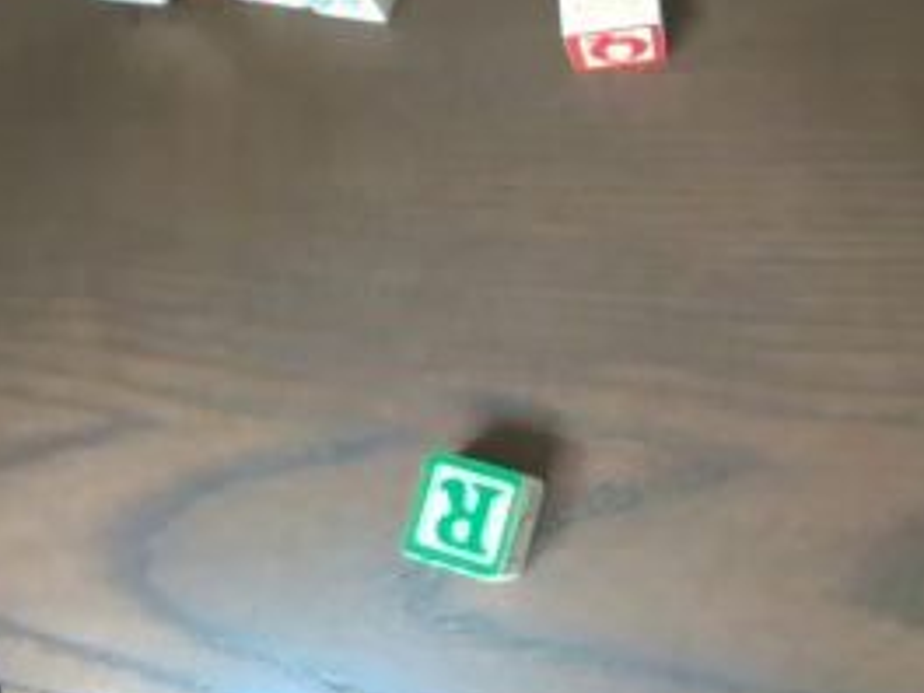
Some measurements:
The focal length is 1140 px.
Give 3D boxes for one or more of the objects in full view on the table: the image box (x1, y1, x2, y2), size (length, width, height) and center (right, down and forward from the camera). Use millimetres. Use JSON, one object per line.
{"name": "green letter cube", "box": [402, 452, 542, 581], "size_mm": [31, 30, 32], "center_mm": [5, 49, 332]}

